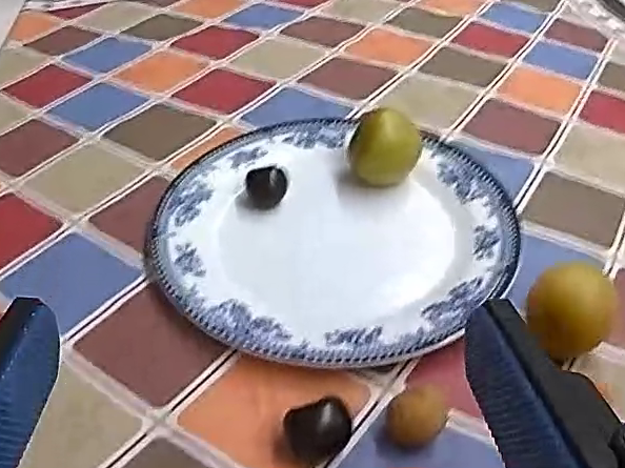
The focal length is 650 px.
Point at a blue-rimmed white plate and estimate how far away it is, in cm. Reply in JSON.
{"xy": [333, 340], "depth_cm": 30.7}
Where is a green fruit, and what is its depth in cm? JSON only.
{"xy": [385, 147], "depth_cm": 40.0}
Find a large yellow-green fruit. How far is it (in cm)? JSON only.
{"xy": [571, 310], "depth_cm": 27.3}
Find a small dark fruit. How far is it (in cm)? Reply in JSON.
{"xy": [266, 184], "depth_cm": 40.2}
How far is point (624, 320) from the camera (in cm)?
30.9
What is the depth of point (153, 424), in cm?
27.9
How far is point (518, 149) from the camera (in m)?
0.45
